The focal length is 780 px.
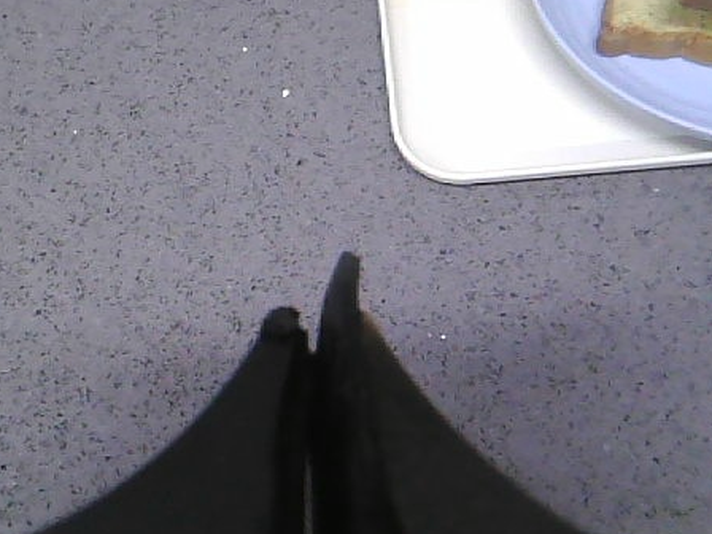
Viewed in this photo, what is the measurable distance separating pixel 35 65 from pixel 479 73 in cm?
24.9

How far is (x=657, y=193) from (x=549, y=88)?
0.077 metres

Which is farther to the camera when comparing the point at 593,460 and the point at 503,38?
the point at 503,38

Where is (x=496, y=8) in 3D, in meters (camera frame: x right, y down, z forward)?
(0.079, -0.145, 0.431)

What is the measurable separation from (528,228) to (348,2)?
16.9 centimetres

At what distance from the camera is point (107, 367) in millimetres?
367

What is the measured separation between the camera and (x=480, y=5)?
0.433 m

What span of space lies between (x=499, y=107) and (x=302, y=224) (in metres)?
0.122

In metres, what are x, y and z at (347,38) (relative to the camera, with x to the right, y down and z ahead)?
(-0.005, -0.128, 0.429)

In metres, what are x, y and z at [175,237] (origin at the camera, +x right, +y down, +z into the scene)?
(-0.091, -0.015, 0.388)

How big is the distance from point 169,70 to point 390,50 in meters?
0.124

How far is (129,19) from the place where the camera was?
1.440 feet

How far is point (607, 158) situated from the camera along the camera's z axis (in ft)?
1.288

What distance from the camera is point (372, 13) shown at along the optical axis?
434 millimetres

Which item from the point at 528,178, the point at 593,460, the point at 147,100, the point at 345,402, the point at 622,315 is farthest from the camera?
the point at 147,100

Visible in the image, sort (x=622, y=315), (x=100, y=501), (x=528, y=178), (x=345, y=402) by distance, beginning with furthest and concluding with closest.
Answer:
(x=528, y=178)
(x=622, y=315)
(x=345, y=402)
(x=100, y=501)

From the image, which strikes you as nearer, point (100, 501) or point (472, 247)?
point (100, 501)

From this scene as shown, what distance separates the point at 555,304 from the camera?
0.369m

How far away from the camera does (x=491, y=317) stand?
1.202 feet

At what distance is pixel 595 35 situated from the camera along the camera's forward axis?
0.414m

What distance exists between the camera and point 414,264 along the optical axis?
1.236 feet

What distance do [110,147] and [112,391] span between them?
0.430 ft

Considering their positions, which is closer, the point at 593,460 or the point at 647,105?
the point at 593,460
